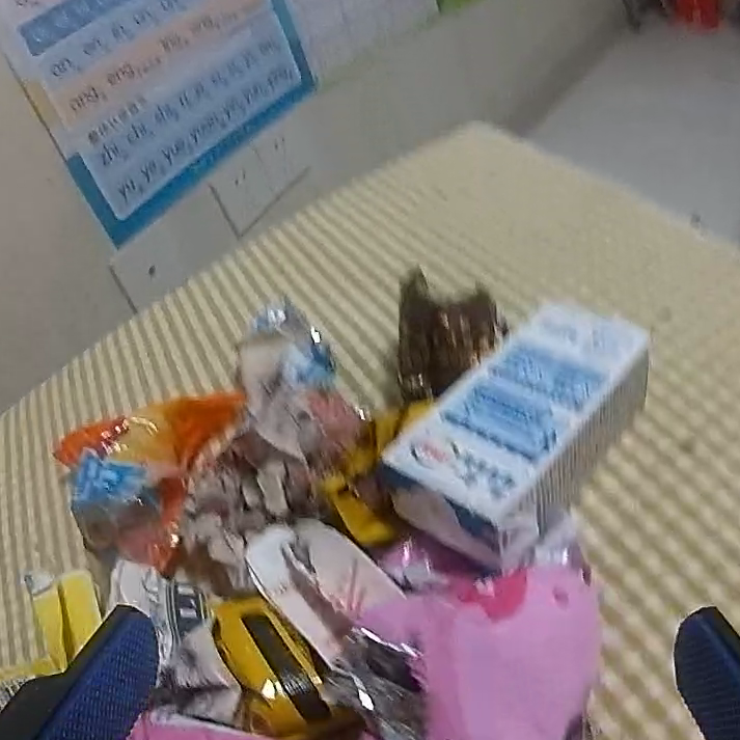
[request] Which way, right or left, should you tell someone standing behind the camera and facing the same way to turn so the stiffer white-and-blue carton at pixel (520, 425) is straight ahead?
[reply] right
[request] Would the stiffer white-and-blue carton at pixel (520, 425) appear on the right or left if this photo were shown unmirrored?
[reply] right
